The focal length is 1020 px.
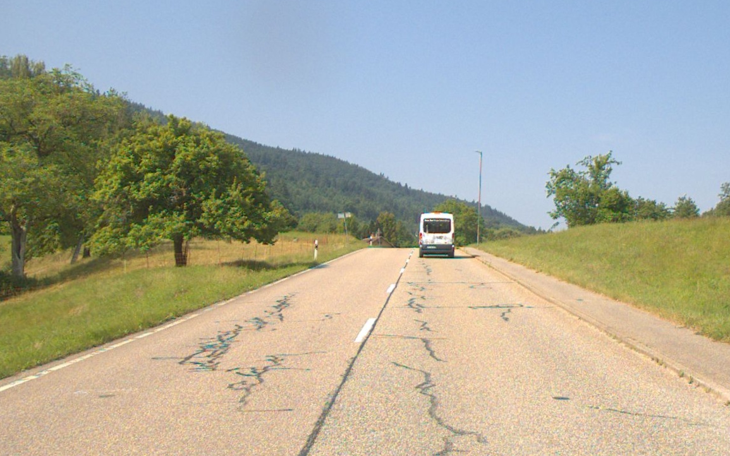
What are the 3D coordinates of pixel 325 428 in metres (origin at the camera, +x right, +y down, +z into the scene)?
(-0.31, 1.53, 8.22)

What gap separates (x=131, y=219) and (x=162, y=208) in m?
1.32

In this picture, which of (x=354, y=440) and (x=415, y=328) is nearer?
(x=354, y=440)

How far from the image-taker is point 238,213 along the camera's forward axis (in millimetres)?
41428

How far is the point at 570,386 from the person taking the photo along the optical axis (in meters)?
10.5

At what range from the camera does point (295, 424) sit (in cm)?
851

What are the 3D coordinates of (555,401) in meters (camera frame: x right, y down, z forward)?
(1.80, 1.56, 9.50)

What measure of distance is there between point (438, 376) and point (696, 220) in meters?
27.8

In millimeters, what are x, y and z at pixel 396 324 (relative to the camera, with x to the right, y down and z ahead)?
(541, 1588, 17478)

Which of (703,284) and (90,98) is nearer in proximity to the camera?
(703,284)

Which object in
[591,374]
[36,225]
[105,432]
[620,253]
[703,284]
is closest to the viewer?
[105,432]

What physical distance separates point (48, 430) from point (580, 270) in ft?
78.1

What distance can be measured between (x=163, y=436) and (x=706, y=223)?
28.3 meters

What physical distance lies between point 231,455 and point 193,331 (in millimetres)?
10563

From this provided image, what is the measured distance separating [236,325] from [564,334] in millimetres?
6123

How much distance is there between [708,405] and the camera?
9.21 m

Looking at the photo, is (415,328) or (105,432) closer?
(105,432)

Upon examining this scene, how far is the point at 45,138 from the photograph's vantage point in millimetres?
56783

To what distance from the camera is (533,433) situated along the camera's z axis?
7876mm

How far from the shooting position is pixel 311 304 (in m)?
22.9

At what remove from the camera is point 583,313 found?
1895 centimetres

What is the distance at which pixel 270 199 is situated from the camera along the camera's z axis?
1701 inches

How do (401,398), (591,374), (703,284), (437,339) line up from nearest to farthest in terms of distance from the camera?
1. (401,398)
2. (591,374)
3. (437,339)
4. (703,284)
